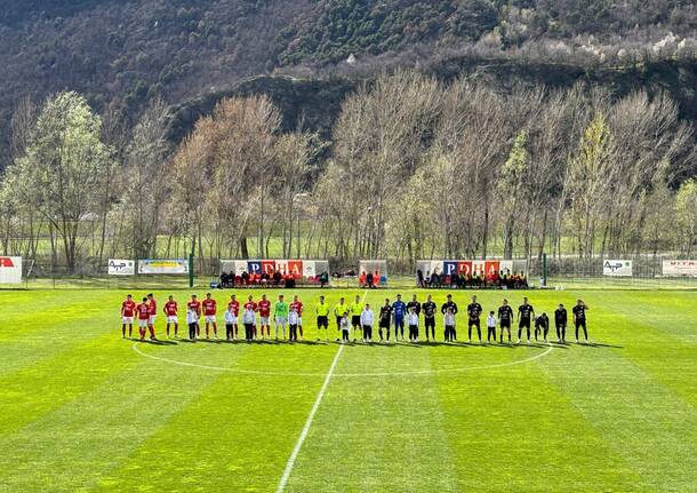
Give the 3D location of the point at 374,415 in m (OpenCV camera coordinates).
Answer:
(0.64, 4.23, 22.36)

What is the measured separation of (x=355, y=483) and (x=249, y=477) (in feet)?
6.70

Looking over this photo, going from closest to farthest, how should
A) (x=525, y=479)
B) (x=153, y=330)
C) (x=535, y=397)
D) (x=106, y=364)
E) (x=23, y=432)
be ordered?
(x=525, y=479)
(x=23, y=432)
(x=535, y=397)
(x=106, y=364)
(x=153, y=330)

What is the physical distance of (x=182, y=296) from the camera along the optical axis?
58531 millimetres

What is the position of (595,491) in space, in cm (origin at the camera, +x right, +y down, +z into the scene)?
(452, 446, 1633)

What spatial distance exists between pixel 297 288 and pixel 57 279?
2138cm

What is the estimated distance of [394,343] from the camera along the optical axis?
35562mm

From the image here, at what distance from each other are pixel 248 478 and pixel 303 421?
4850mm

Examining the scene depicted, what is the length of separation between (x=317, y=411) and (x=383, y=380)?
15.5ft

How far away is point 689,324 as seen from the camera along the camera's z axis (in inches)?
1688

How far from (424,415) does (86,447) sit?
813 centimetres

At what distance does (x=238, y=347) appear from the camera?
34656 millimetres

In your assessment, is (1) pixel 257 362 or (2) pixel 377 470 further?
(1) pixel 257 362

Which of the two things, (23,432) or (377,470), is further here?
(23,432)

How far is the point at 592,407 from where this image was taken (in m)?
23.4

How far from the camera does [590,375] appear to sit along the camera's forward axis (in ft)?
92.4

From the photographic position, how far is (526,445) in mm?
19469

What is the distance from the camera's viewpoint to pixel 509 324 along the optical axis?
1406 inches

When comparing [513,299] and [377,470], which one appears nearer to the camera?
[377,470]

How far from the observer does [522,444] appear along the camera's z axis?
19578mm

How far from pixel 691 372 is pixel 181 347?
1859cm

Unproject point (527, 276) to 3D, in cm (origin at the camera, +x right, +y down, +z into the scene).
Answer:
(1376, 229, 6881)

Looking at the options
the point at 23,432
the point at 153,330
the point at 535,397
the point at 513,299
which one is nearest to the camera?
the point at 23,432
